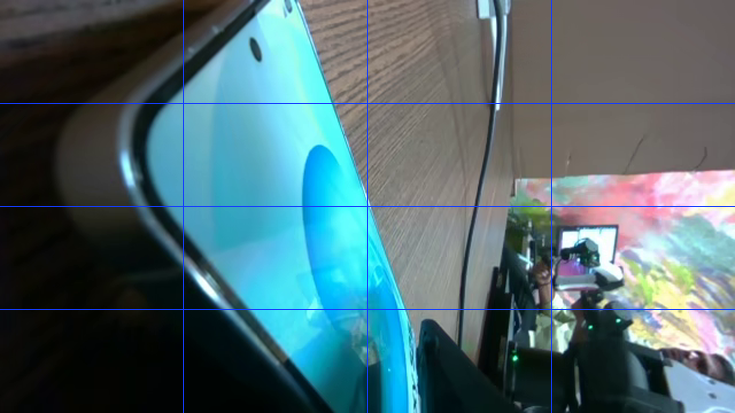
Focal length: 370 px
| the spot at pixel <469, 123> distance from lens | 319 mm. |
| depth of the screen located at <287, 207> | 70 mm. |
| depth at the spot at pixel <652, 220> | 2159 mm. |
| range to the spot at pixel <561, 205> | 2307 mm. |
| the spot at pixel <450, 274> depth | 263 mm. |
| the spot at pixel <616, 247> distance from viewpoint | 2265 mm. |
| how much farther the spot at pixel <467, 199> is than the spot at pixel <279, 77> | 248 mm. |
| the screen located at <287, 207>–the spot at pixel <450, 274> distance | 212 mm. |
